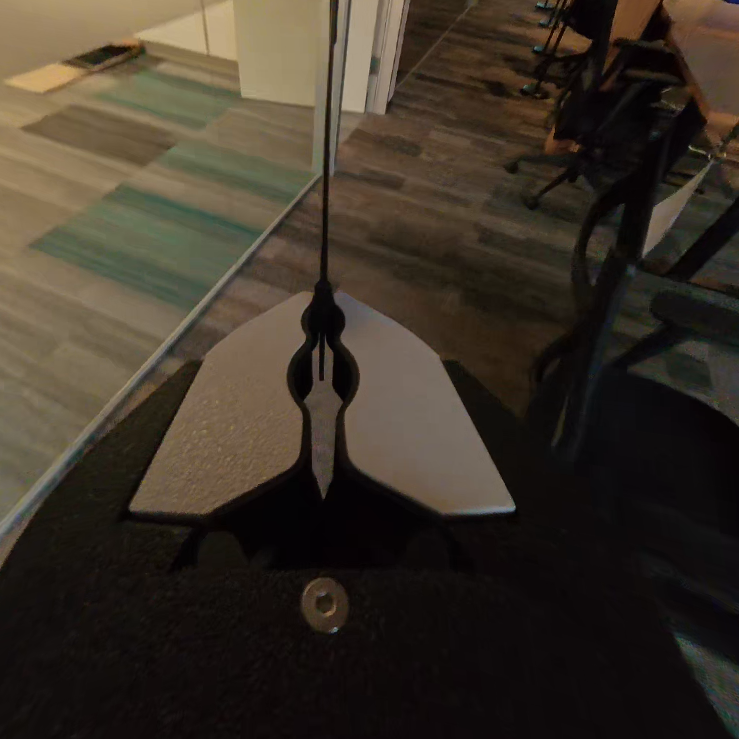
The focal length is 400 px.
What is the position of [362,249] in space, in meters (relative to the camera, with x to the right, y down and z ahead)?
(-0.049, -0.604, 1.913)

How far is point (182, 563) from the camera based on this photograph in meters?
0.06

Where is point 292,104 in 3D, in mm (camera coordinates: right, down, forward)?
(-582, -1959, 2702)

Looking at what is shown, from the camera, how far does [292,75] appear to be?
2538 mm

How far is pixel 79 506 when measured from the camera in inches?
2.44

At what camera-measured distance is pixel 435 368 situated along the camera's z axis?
0.312 feet

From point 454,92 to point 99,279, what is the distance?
3127 millimetres

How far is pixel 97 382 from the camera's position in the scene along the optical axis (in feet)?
4.31

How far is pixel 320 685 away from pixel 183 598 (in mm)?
19

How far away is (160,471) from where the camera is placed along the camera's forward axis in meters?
0.07

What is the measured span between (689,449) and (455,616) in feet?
3.64

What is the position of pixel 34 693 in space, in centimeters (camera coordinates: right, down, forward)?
(-3.6, 3.3, 4.3)

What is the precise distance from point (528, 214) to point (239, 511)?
2.56m

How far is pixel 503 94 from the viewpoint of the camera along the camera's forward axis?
3273 mm

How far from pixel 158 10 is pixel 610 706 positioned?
1.30 metres

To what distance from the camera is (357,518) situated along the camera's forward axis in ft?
0.26

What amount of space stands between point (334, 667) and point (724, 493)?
1.11 metres

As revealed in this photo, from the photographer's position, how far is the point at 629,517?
0.64 metres
